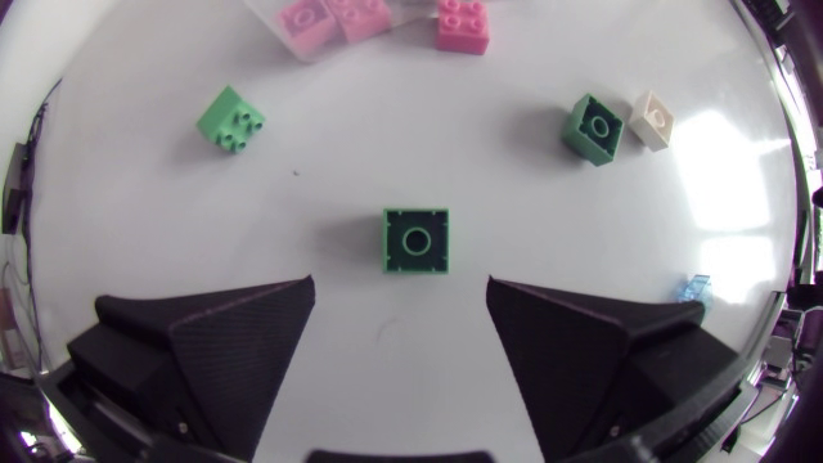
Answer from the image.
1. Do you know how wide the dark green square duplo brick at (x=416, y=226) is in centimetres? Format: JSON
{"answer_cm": 3.0}
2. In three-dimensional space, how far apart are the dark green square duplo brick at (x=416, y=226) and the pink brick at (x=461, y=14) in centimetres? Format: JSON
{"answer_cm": 13.4}
